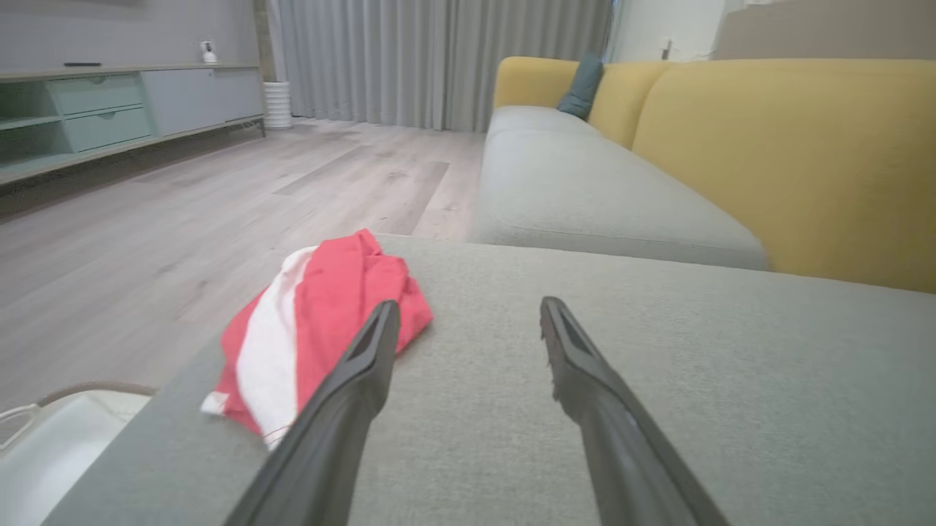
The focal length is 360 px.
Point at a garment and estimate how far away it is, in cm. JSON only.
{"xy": [290, 333], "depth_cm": 25.8}
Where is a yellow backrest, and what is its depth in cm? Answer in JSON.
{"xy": [794, 137], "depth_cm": 68.6}
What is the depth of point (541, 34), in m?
3.25
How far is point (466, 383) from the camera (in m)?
0.27
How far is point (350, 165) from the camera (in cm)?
222.0
